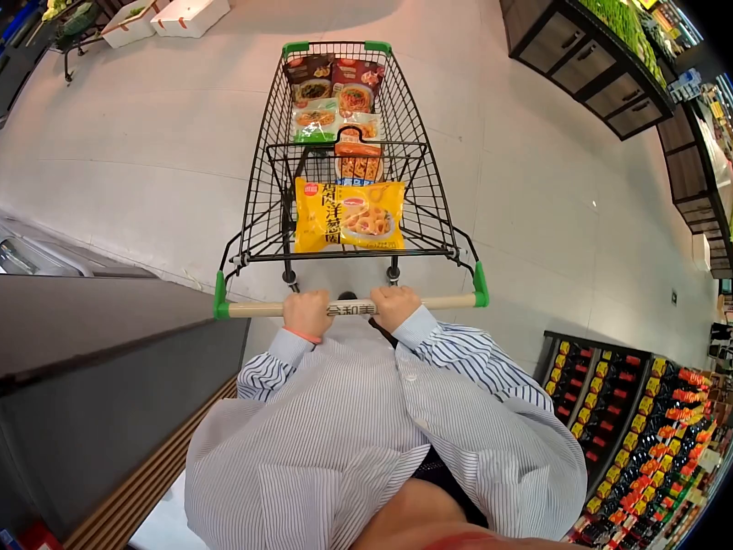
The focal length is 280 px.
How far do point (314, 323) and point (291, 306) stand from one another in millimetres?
46

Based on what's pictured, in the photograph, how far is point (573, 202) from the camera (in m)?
1.441

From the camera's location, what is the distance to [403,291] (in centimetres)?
48.3

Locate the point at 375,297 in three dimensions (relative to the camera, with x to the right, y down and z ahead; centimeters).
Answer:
(1.6, 4.0, 49.2)

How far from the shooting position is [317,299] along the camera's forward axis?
455 millimetres

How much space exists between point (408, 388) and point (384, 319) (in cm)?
21.8

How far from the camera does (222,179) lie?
3.980 ft

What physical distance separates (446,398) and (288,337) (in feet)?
0.899

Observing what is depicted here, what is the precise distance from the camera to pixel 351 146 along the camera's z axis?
94.3cm

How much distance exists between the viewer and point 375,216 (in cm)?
66.1

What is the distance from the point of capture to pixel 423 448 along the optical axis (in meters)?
0.180

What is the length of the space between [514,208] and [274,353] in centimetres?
158.0

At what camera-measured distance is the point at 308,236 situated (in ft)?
2.149

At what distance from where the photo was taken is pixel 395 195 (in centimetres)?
68.9

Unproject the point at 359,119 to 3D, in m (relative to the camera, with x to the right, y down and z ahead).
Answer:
(-0.018, -0.602, 0.973)

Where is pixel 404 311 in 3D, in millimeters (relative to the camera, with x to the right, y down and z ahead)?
(63, 61, 469)
